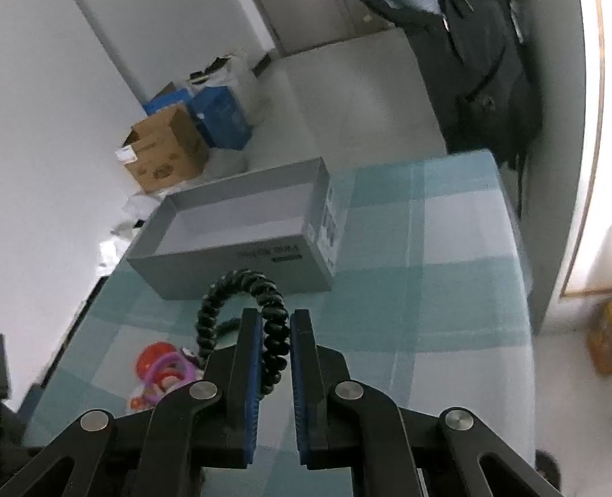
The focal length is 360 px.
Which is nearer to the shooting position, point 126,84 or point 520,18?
point 520,18

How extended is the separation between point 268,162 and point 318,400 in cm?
132.9

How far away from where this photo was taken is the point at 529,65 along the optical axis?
357mm

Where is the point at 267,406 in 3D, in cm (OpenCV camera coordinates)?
(-2.4, 10.7, 22.3)

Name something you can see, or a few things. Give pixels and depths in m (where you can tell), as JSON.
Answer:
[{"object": "grey box", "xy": [232, 266]}, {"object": "checked tablecloth", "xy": [411, 266], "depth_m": 0.261}, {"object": "black beaded bracelet", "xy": [267, 323]}]

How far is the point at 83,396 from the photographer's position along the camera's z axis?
0.918 ft

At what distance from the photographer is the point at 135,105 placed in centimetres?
124.8

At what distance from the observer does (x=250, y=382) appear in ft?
0.26

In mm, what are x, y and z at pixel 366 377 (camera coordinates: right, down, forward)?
(39, 82, 214)

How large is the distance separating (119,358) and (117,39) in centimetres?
143.1

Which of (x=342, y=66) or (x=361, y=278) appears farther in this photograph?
(x=342, y=66)

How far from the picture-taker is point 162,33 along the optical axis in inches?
54.57

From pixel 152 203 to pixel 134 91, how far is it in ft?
1.76

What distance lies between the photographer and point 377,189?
339 mm

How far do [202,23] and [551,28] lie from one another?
1944 millimetres

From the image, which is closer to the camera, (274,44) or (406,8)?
(406,8)

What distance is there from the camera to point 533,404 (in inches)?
6.14

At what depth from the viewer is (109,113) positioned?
3.711 feet
